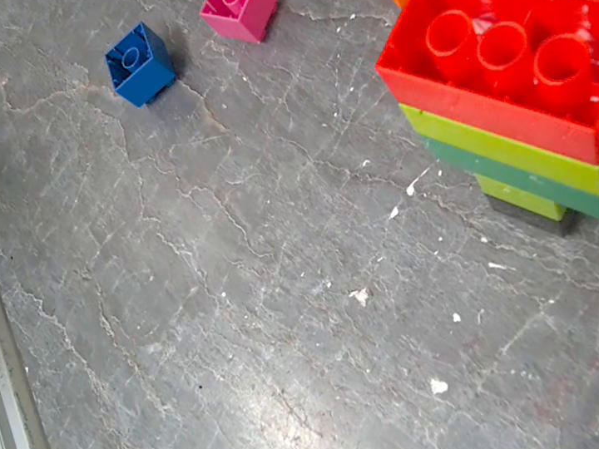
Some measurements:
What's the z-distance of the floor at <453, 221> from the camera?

Estimated at 24.1 cm.

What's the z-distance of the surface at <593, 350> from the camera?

Estimated at 19.6 cm.

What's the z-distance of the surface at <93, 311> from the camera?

Estimated at 34.0 cm.

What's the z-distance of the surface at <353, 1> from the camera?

Estimated at 30.8 cm.

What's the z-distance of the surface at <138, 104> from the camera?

Estimated at 36.3 cm.

